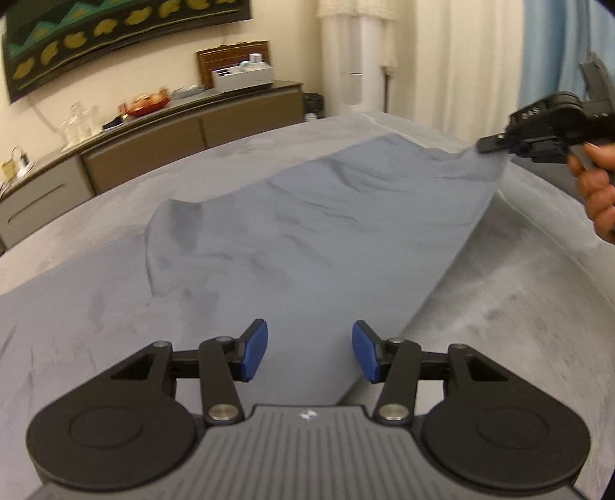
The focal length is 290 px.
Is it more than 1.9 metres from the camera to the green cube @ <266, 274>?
not in frame

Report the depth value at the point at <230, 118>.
1.193 metres

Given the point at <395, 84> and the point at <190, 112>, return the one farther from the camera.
the point at <395, 84>

